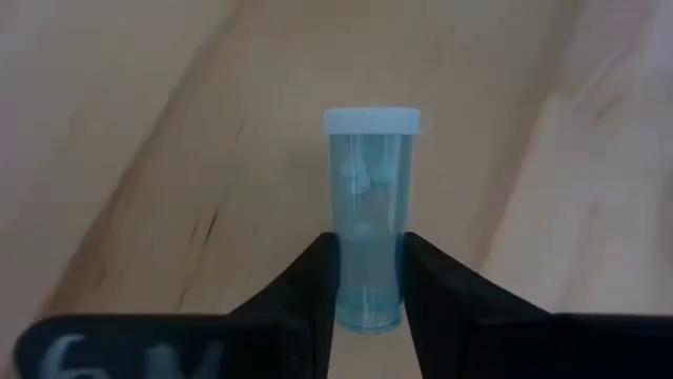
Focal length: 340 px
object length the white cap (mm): 25
